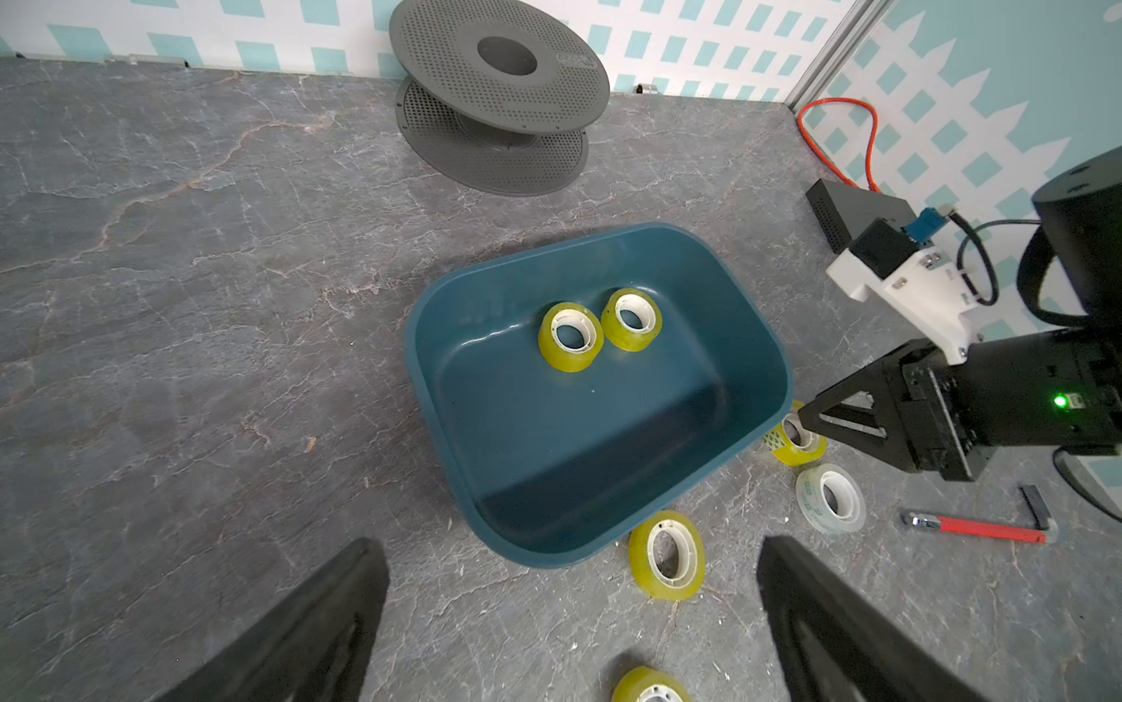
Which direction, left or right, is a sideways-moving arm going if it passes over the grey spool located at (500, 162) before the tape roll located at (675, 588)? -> Right.
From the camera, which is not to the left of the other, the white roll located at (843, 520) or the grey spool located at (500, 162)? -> The white roll.
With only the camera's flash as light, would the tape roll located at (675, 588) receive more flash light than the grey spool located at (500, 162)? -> Yes.
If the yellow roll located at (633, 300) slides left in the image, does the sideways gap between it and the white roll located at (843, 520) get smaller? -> No.
